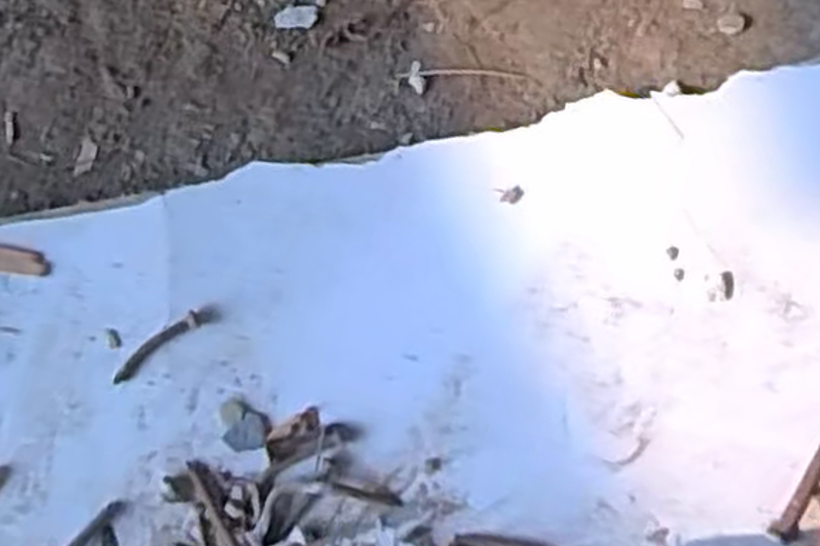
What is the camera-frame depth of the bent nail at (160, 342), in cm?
30.2
